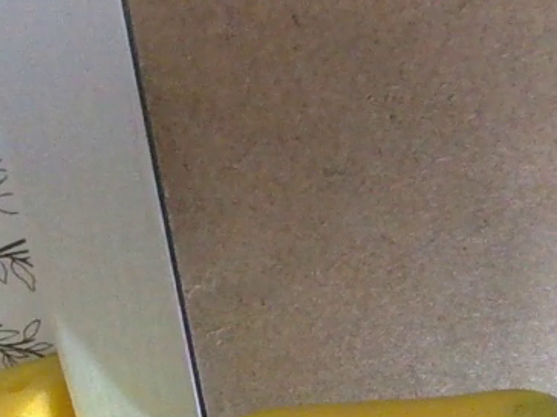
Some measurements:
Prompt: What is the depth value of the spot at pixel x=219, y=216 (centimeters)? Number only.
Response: 8.3

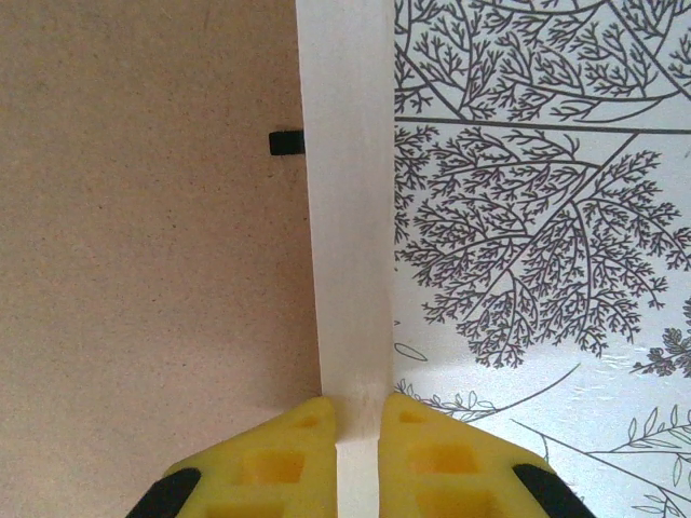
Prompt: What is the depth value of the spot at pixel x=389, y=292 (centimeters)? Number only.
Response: 9.5

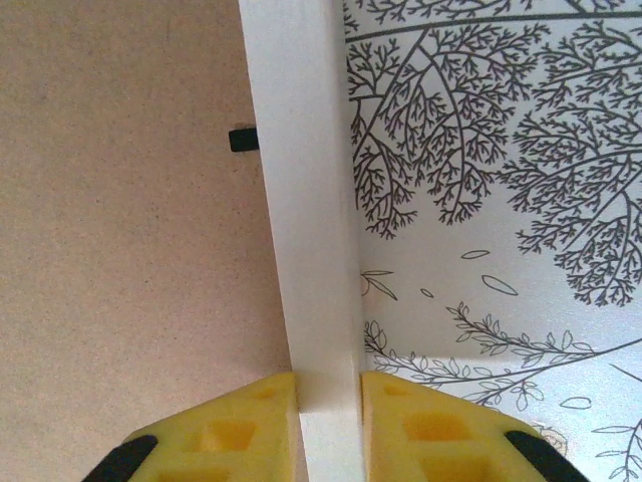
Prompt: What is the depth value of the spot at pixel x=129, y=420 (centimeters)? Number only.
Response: 13.1

